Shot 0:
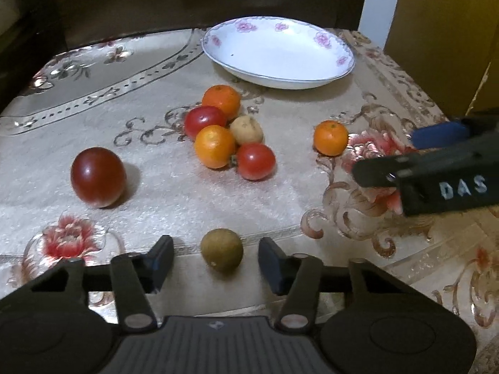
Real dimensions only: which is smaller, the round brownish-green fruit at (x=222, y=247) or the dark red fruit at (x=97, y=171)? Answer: the round brownish-green fruit
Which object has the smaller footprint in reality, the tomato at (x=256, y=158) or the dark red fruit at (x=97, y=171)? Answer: the tomato
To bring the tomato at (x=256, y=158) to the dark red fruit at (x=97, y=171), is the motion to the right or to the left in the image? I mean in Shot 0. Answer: left
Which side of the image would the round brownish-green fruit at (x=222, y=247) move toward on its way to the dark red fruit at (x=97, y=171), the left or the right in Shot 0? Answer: left
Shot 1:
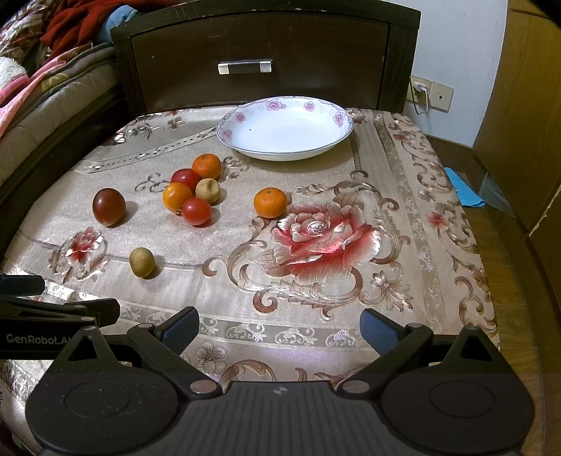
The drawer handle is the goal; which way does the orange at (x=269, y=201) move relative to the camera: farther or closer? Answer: farther
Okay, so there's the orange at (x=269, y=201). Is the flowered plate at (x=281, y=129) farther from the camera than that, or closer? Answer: farther
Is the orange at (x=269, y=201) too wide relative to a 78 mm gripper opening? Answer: no
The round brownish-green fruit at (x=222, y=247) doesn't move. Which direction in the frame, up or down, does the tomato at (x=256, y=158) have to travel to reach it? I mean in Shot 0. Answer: down
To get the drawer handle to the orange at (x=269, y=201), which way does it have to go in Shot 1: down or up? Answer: down
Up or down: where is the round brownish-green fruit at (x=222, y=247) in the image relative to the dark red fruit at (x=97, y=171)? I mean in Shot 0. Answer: down
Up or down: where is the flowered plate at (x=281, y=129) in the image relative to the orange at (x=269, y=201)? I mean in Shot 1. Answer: up
